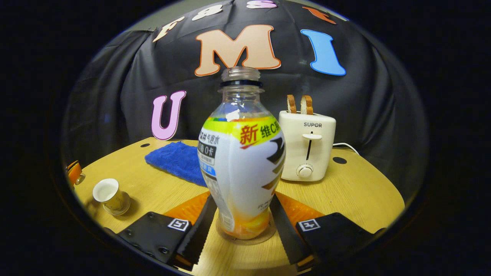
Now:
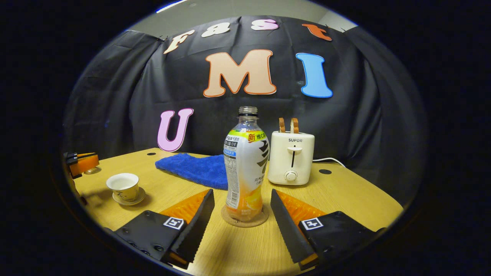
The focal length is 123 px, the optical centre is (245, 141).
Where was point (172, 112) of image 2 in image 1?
[164, 97]
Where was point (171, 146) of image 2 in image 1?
[165, 133]
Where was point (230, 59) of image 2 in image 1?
[224, 35]
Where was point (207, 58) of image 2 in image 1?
[197, 37]
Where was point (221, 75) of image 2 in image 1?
[214, 52]
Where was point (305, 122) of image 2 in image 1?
[317, 102]
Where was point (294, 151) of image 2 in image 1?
[310, 140]
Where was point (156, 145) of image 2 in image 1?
[151, 134]
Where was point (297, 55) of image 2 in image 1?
[302, 31]
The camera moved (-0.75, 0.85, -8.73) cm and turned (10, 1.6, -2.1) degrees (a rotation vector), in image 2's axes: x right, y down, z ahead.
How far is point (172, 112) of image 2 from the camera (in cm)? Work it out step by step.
Same point in image 1: (164, 97)
Lens distortion: too large to triangulate
Depth ~ 68.7 cm
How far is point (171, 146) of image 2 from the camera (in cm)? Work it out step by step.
Same point in image 1: (165, 133)
Lens distortion: too large to triangulate
Depth ~ 69.6 cm
